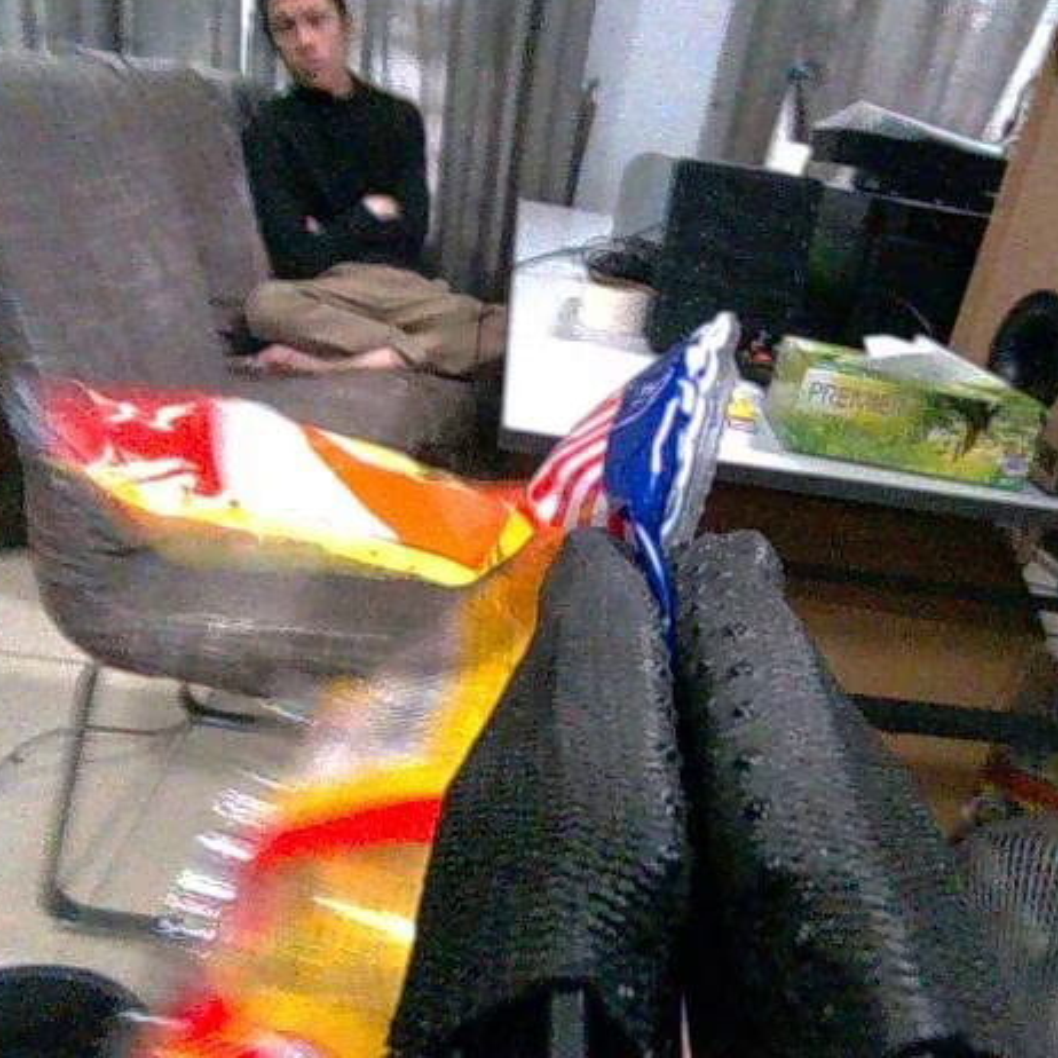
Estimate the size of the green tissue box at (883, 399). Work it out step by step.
Physical size ≈ 20.5 cm
Opposite edges: (772, 380), (1040, 427)
Size in pixels = √((1040 − 772)² + (427 − 380)²) = 272 px
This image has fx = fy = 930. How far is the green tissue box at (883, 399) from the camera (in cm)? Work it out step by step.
Distance from the camera = focal length × physical size ÷ size in pixels = 930 × 20.5 ÷ 272 = 70.1 cm
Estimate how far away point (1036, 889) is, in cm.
73.5
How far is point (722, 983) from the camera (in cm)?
5.7
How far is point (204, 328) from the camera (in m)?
1.118
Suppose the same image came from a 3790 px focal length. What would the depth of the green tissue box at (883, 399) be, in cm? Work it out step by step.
Distance from the camera = focal length × physical size ÷ size in pixels = 3790 × 20.5 ÷ 272 = 285.6 cm
